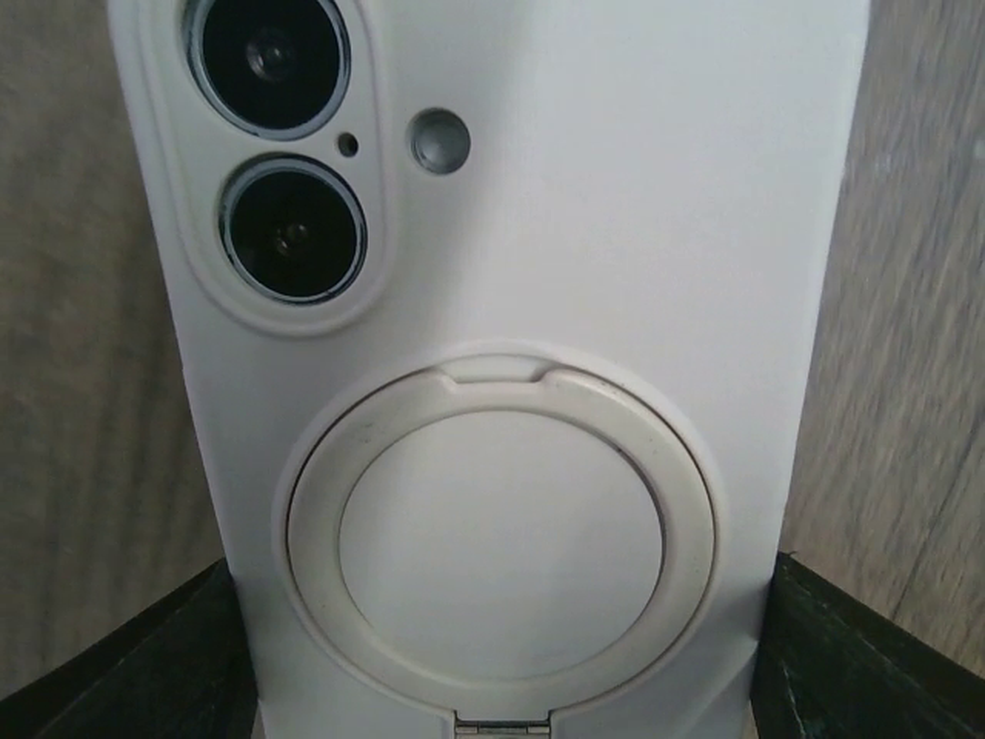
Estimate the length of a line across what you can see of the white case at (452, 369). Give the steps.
Actual span ≈ 7.8 cm
Opposite edges: (185, 369), (807, 369)
Span in the image = 807 - 185 = 622 px
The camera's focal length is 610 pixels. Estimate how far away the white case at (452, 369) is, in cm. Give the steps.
Depth = focal length * actual span / span in the image = 610 * 7.8 / 622 = 7.6 cm
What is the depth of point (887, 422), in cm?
13.6
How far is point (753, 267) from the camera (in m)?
0.071
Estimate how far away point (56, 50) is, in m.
0.126
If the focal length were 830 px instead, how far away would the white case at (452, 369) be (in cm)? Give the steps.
Depth = focal length * actual span / span in the image = 830 * 7.8 / 622 = 10.4 cm
